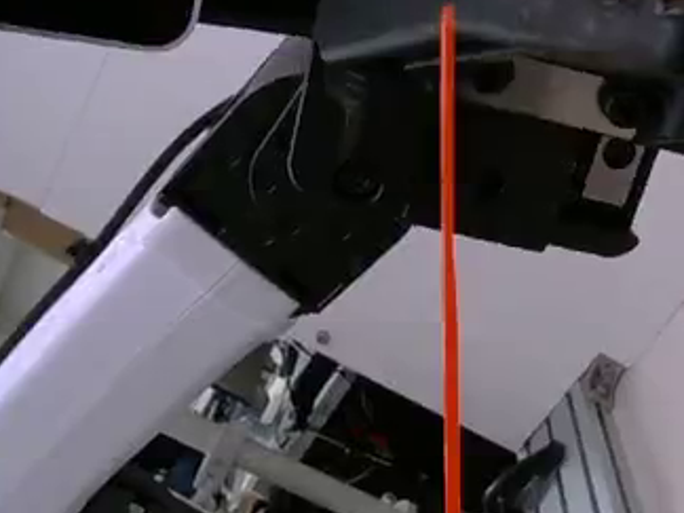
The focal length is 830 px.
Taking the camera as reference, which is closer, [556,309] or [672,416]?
[672,416]

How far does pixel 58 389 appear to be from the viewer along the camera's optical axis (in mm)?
289

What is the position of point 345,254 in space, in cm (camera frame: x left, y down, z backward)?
(-0.1, -0.1, -23.7)

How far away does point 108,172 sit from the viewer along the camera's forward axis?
803mm

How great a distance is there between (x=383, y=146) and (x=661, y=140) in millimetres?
47

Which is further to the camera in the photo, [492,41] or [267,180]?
[267,180]

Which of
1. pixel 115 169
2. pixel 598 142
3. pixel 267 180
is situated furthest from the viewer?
pixel 115 169

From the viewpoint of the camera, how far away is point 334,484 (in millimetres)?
1204

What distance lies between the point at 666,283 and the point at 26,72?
0.630 m

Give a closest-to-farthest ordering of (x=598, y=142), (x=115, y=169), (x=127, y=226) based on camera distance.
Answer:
(x=598, y=142) < (x=127, y=226) < (x=115, y=169)

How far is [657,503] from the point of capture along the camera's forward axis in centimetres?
69.2

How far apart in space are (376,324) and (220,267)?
0.611m

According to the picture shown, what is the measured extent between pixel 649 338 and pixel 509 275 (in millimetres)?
165

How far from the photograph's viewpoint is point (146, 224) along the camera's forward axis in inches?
9.96

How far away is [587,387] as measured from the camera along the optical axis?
2.750ft

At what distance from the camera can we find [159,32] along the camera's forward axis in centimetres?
12.6

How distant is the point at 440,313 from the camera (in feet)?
2.750

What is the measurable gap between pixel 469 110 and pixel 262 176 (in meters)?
0.100

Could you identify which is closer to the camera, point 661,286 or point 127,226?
point 127,226

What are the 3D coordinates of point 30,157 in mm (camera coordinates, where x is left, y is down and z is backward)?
(284, -91, -804)

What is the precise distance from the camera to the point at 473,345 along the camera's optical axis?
85.2 centimetres

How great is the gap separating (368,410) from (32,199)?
119.4 cm

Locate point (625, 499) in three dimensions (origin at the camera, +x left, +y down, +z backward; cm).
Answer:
(-25.1, 21.6, -70.6)
